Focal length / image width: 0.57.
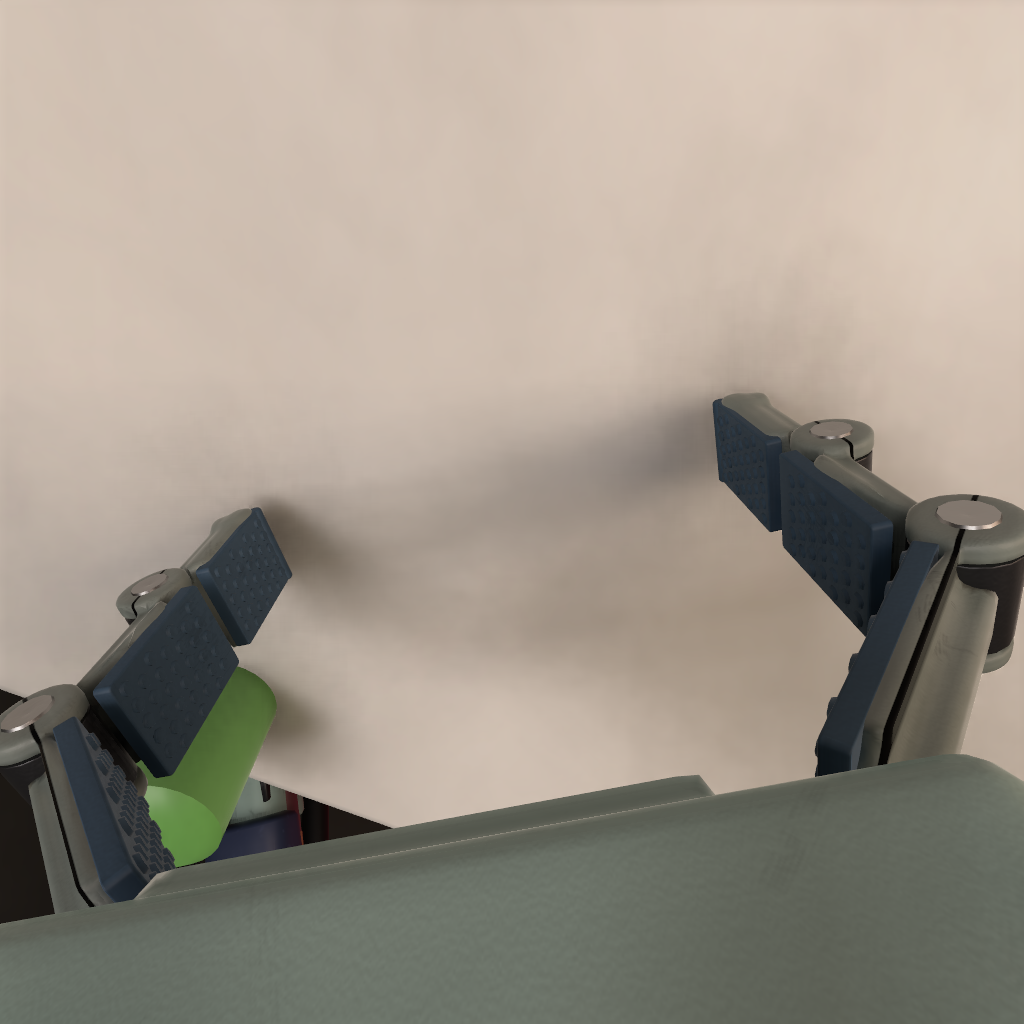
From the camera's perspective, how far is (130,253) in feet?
0.493

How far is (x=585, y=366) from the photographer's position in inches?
6.55

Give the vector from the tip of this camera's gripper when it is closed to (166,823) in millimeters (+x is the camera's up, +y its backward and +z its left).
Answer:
(-91, 3, 90)

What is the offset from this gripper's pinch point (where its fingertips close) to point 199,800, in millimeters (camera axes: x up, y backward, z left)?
(-86, 0, 82)

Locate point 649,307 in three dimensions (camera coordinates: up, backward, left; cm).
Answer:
(5.5, -16.0, -3.7)

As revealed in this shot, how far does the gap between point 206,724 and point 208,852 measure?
0.036 meters

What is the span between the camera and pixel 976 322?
0.164 metres

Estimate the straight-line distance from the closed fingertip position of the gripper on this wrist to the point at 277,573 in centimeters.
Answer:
6.6

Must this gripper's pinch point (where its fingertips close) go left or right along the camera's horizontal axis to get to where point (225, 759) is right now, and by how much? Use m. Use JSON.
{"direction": "left", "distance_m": 0.082}

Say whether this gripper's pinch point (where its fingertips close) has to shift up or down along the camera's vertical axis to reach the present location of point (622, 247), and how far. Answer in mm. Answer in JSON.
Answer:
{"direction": "up", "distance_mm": 64}

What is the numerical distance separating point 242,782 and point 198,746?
0.78 inches

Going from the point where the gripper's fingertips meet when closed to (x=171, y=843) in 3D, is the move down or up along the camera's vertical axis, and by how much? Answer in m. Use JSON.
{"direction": "down", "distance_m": 0.099}

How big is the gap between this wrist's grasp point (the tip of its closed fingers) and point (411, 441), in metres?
0.029

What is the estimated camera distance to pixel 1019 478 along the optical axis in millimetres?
186

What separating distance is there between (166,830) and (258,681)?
5.3 cm

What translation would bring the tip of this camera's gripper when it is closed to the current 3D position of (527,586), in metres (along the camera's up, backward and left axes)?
(-0.029, -0.029, -0.012)

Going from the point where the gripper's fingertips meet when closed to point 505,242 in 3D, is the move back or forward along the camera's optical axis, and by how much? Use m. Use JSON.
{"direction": "back", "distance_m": 0.019}

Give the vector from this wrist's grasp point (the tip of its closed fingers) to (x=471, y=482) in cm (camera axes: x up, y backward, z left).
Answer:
(0.5, -1.1, 0.6)

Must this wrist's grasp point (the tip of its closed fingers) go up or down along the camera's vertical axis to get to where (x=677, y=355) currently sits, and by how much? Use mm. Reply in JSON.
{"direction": "up", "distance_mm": 39}

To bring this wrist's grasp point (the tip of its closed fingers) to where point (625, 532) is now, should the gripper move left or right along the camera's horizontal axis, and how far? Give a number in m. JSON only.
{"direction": "right", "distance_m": 0.043}
